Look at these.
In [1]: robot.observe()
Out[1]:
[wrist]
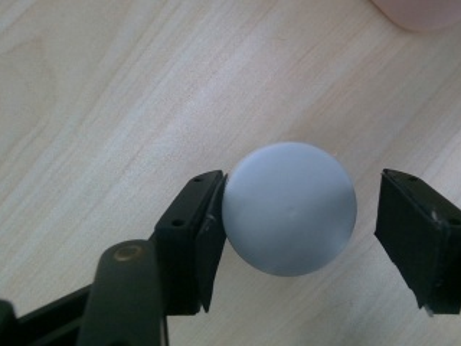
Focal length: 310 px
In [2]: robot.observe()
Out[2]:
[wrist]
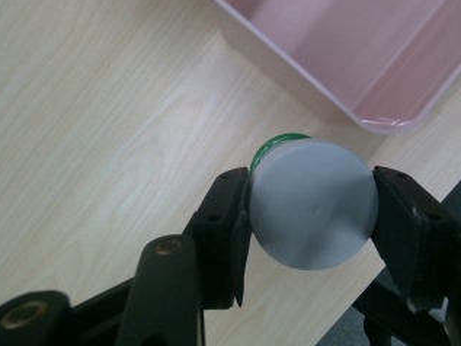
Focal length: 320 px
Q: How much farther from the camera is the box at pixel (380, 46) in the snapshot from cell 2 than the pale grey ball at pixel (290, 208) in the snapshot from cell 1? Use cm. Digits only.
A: 19.5
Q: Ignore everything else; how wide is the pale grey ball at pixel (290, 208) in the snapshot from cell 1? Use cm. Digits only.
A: 4.0
